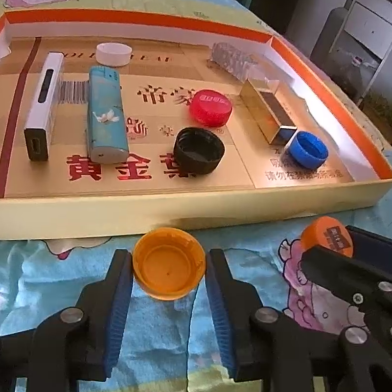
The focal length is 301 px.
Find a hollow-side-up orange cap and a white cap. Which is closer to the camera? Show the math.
Hollow-side-up orange cap: pixel (170, 269), depth ≈ 12.6 cm
White cap: pixel (114, 54), depth ≈ 23.0 cm
Depths: 12.6 < 23.0
Closer to the camera: hollow-side-up orange cap
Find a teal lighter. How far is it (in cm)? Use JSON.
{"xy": [105, 115], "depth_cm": 17.4}
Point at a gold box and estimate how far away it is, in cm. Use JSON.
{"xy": [269, 115], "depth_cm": 21.4}
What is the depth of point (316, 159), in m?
0.198
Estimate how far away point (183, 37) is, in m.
0.298
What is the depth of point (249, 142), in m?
0.210
